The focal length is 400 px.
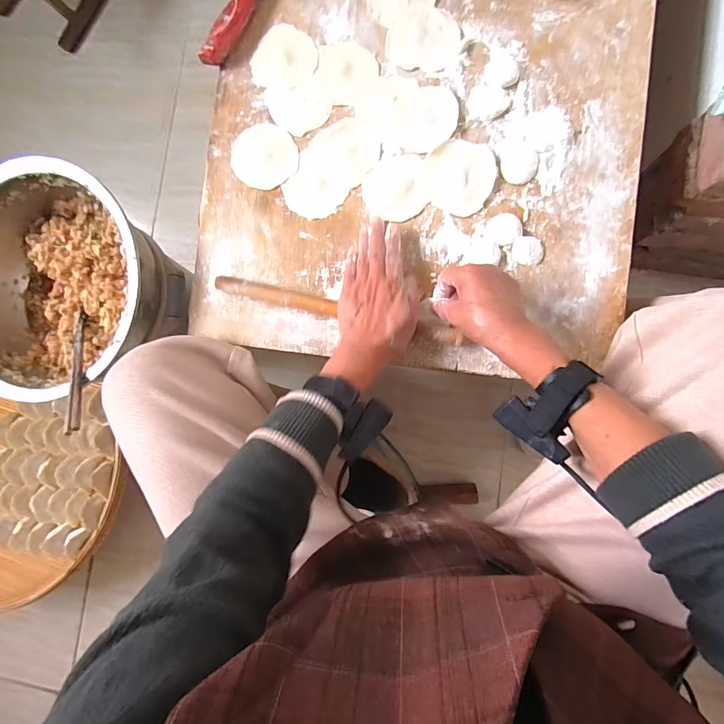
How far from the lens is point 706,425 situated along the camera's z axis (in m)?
0.316

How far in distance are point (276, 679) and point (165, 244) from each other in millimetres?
944

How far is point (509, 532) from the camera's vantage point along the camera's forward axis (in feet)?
1.299

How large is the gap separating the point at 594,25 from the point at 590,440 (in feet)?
1.613

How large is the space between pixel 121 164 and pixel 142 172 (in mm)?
64

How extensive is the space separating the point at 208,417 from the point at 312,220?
0.882ft

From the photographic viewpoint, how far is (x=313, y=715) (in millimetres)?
179

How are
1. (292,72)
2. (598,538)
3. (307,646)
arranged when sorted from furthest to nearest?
(292,72), (598,538), (307,646)

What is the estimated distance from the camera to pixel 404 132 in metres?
0.490

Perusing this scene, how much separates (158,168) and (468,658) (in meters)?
1.044

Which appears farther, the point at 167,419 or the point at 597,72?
the point at 597,72

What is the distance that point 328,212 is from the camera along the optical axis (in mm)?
501

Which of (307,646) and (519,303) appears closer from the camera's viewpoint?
(307,646)

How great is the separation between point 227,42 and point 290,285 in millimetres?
319

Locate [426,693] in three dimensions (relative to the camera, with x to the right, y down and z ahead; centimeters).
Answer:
(3.0, 15.3, 18.5)

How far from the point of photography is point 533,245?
18.24 inches

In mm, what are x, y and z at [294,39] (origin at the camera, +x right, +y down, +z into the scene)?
(-87, -414, 517)

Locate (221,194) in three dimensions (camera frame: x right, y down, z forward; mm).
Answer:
(-181, -216, 518)

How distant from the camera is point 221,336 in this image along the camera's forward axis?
512 millimetres

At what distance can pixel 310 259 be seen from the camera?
0.501m

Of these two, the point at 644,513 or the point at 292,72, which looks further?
the point at 292,72

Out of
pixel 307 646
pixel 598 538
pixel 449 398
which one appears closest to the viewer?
pixel 307 646

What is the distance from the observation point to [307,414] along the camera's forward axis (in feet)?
1.196
